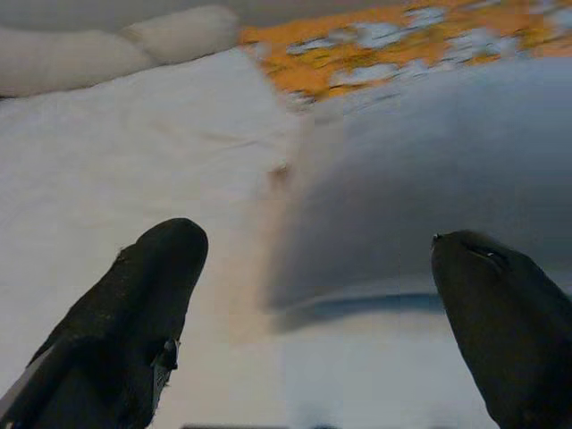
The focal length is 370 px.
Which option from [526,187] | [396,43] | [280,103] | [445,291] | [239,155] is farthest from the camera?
[396,43]

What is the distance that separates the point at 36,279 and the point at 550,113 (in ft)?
1.658

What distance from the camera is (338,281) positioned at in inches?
10.97

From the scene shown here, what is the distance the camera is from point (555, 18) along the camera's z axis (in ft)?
2.633

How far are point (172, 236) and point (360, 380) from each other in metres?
0.233

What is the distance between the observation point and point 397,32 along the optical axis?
874 mm

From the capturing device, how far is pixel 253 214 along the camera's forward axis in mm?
439

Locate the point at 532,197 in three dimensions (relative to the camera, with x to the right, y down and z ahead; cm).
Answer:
(15.4, -1.2, 23.3)

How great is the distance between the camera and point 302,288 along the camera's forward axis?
283mm

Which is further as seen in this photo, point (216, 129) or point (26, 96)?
point (26, 96)

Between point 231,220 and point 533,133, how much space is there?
12.15 inches

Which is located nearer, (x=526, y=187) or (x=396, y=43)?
(x=526, y=187)

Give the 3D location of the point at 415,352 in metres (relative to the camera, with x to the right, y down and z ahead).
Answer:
(0.096, 0.106, 0.283)

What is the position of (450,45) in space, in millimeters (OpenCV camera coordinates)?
(338, -362, 774)

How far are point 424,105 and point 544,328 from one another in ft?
0.800

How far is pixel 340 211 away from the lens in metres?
0.265

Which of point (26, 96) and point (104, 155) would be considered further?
point (26, 96)

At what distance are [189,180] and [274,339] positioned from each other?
29.2 cm

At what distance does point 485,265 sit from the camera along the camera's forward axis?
3.06 inches

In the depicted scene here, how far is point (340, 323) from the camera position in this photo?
309 millimetres

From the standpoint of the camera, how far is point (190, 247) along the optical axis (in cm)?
9.3

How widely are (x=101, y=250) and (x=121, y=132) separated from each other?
0.333m

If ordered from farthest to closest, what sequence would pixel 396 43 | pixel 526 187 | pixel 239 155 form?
pixel 396 43, pixel 239 155, pixel 526 187
